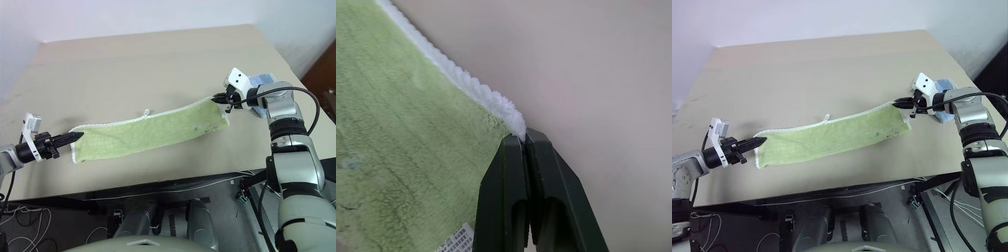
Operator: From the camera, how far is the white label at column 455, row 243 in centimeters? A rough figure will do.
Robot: Approx. 9 cm
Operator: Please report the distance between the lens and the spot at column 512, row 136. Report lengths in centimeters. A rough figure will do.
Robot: Approx. 8 cm
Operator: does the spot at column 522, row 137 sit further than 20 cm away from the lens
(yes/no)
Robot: No
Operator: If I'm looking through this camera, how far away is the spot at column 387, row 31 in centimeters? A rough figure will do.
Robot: Approx. 13 cm
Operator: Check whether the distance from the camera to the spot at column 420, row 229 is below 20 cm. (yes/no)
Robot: Yes
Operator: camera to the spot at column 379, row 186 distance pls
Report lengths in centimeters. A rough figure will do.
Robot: Approx. 9 cm
